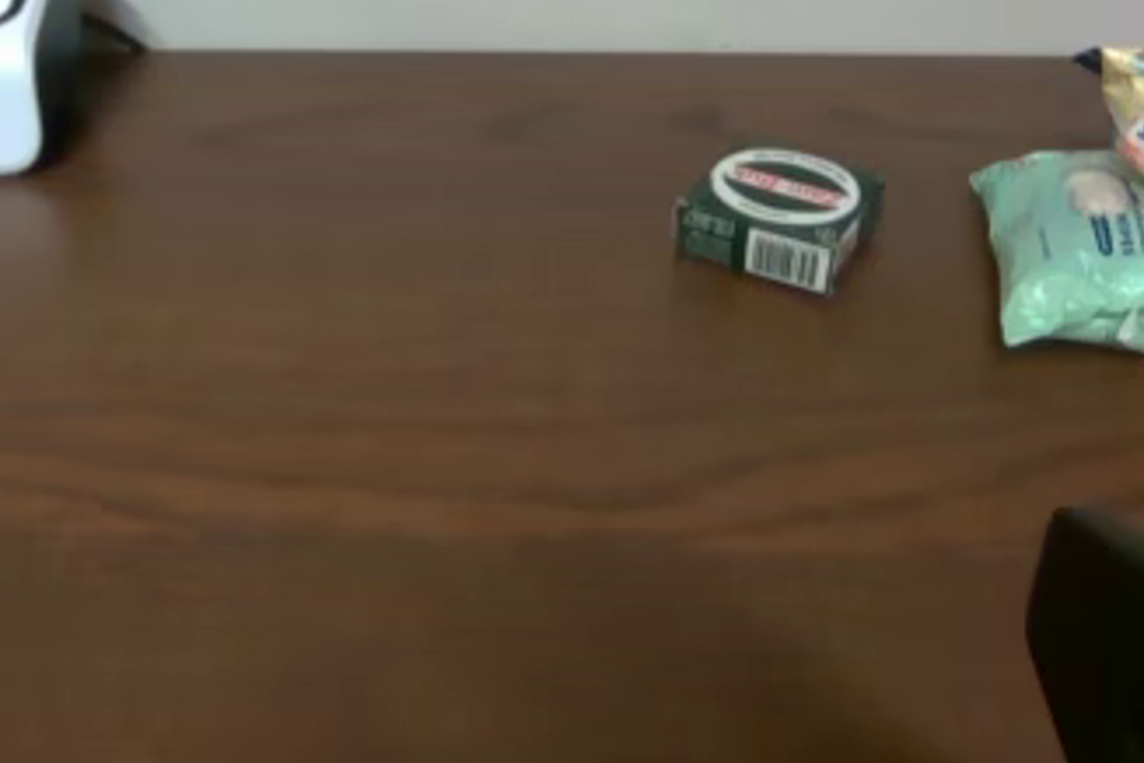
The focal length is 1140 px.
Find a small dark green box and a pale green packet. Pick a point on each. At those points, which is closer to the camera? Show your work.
Small dark green box: pixel (774, 218), depth ~ 42.6 cm
Pale green packet: pixel (1103, 281), depth ~ 37.7 cm
Compare the depths: 37.7 < 42.6
Closer: pale green packet
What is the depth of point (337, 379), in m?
0.39
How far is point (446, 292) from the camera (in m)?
0.43
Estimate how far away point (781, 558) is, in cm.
31.6
